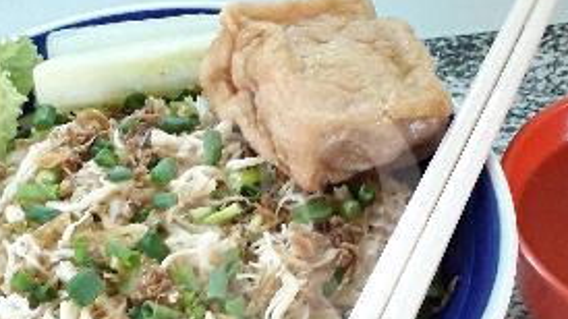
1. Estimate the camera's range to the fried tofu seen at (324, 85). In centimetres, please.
45 cm
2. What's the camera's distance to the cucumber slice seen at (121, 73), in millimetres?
480 mm
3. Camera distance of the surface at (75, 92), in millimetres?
479 mm
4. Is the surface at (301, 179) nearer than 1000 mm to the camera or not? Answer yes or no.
yes
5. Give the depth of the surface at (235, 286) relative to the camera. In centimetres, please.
43 cm
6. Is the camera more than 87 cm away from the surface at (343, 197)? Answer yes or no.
no
